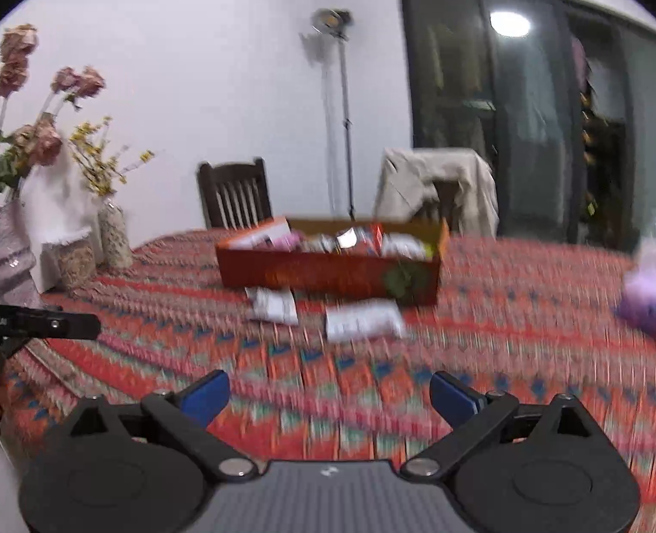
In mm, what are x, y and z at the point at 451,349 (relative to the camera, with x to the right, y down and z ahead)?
(123, 80, 288)

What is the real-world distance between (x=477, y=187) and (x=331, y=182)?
98.8cm

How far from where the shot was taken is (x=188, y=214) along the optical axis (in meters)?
1.035

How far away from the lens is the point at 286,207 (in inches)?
64.03

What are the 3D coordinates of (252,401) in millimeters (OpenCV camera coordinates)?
(-62, 109, 238)

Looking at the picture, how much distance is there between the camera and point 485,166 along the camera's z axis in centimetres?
118.0

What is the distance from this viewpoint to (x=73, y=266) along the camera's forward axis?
54.5 centimetres

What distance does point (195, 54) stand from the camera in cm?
92.7

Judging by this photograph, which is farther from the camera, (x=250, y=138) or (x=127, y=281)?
(x=250, y=138)

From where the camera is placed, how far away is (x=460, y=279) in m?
0.458

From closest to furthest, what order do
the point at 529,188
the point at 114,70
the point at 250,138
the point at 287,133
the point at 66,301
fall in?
the point at 66,301
the point at 114,70
the point at 250,138
the point at 287,133
the point at 529,188

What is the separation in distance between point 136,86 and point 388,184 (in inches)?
42.67

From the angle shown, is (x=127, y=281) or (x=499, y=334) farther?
(x=127, y=281)

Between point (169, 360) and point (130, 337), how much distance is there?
0.102m

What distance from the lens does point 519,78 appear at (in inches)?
62.17

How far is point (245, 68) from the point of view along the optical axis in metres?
1.207

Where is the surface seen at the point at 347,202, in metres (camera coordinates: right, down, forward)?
(0.122, -0.411, 2.016)

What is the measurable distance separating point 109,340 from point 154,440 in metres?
0.357

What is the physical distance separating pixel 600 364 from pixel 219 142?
1294 millimetres

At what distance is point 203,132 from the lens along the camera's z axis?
1.044 meters

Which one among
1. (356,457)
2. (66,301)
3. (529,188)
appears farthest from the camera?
(529,188)

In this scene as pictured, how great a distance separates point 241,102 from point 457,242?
3.560 ft

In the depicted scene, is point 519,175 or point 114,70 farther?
point 519,175
